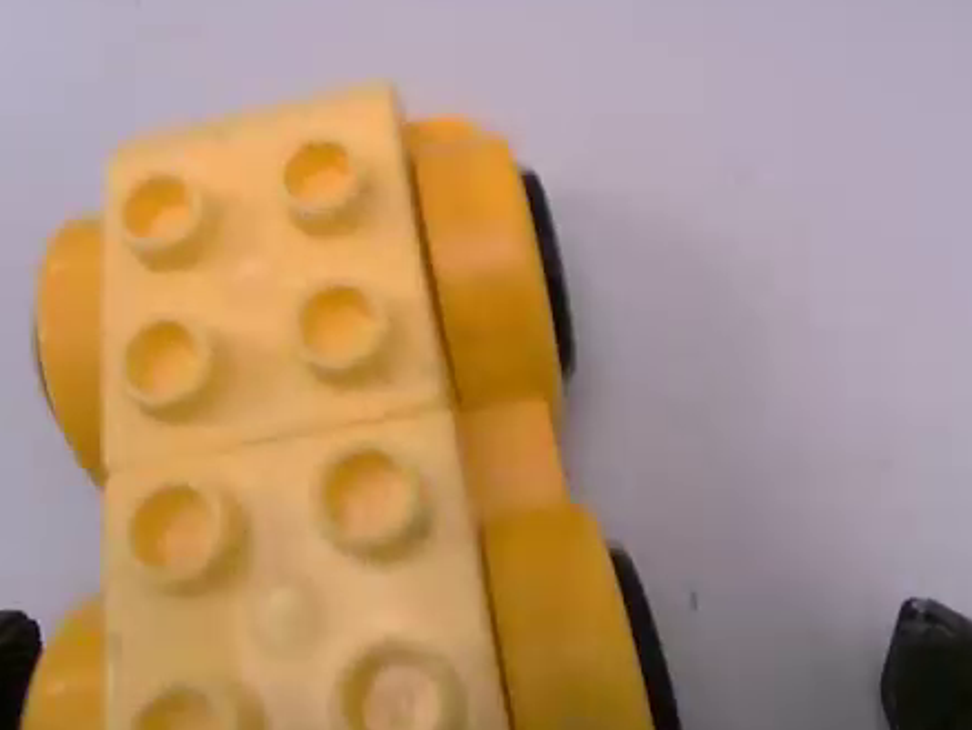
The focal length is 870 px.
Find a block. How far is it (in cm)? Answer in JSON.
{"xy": [309, 697], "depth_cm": 6.9}
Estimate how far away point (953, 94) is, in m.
0.129
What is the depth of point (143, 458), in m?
0.079
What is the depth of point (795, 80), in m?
0.133
